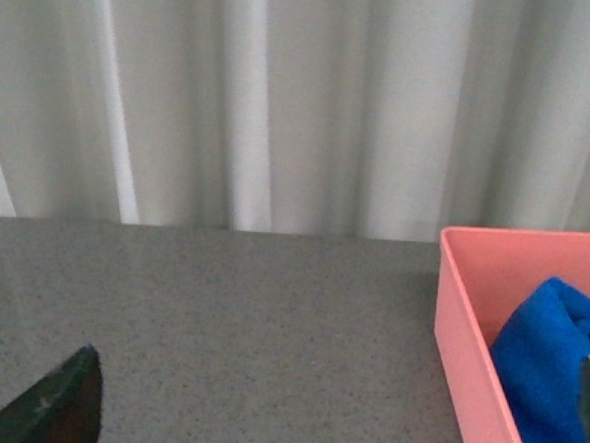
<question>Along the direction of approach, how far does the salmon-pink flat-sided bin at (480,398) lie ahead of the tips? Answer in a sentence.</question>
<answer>In the pointing direction, the distance still to close between the jaws and the salmon-pink flat-sided bin at (480,398) is 0.204 m.</answer>
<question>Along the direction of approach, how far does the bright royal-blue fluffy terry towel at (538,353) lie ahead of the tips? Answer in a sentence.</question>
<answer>In the pointing direction, the distance still to close between the jaws and the bright royal-blue fluffy terry towel at (538,353) is 0.244 m.</answer>
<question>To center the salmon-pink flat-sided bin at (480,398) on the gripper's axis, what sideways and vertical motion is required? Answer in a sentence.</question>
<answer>The planar move that aligns the end effector with the salmon-pink flat-sided bin at (480,398) is 0.121 m to the right and 0.217 m down.</answer>
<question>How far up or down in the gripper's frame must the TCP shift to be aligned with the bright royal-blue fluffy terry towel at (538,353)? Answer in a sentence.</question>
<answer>The up/down move of the end effector in its own frame that lines it up with the bright royal-blue fluffy terry towel at (538,353) is 0.215 m down.</answer>
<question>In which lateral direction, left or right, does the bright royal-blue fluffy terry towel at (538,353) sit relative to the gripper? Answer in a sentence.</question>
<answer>With respect to the fingers, the bright royal-blue fluffy terry towel at (538,353) is located on the right.</answer>
